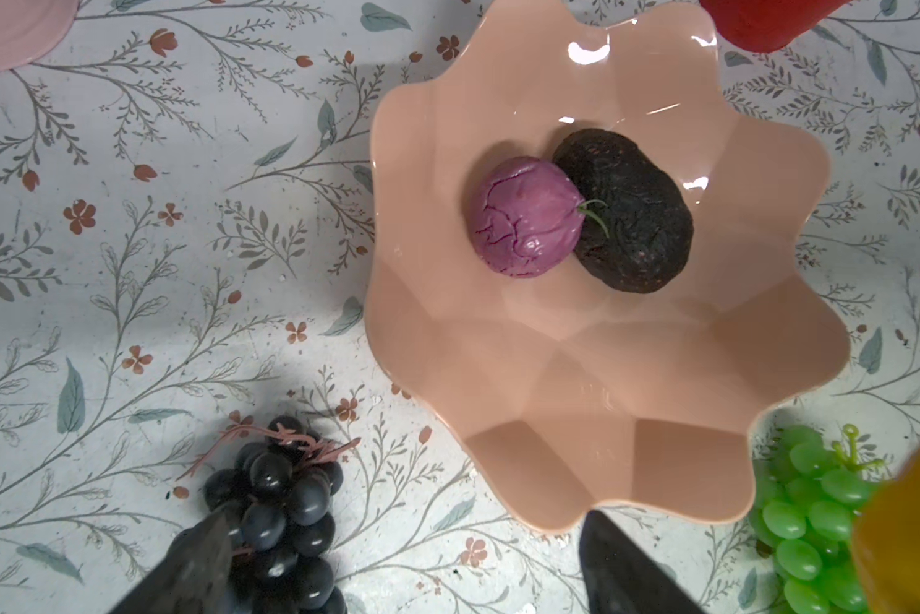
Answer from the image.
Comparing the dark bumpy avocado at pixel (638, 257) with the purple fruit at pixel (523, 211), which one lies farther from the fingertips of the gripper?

the dark bumpy avocado

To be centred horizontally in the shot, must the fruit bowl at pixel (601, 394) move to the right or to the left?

left

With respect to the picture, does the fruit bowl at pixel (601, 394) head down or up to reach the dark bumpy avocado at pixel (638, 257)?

up

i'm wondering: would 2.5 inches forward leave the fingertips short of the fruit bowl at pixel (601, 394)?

yes

